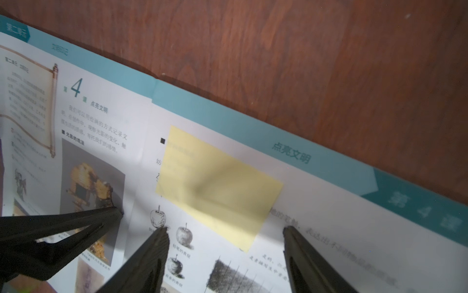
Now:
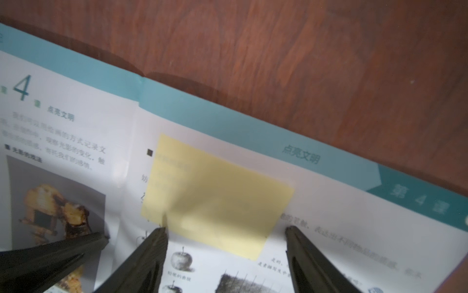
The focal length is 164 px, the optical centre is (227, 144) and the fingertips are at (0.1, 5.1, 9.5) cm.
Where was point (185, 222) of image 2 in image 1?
[189, 202]
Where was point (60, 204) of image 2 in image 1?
[93, 180]
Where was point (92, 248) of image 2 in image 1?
[109, 220]
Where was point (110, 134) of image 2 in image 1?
[132, 125]
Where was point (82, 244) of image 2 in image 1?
[101, 213]
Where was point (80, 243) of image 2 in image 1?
[100, 212]
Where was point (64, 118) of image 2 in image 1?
[101, 111]
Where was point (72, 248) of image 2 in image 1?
[94, 216]
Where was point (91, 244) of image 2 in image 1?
[107, 214]
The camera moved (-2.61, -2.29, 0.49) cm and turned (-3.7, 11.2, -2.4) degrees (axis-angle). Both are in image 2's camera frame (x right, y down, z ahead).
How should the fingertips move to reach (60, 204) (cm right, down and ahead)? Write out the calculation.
In image 1: (93, 180)
Lens distortion: small
With the camera's turn undone = (93, 180) rotated by (3.7, -11.2, 2.4) degrees = (29, 168)
Shift in y = 168 - 204 = -36 px
Pixels from centre = 168 - 144 = 24 px
Depth = (focal length * move down - pixels from centre * move ahead) / shift = (164 * (-2.29) - 24 * 0.49) / (-36) = (-375.56 - 11.76) / (-36) = -387.32 / (-36) = 10.8 cm
Right of the camera: about -11.0 cm
Down from the camera: about 3.7 cm
From the fingertips = (right, down, depth) - fingertips = (-11.0, 3.7, 10.8) - (0.1, 5.1, 9.5) = (-11.1, -1.4, 1.3) cm
If I closed now, would that point be between the fingertips? no
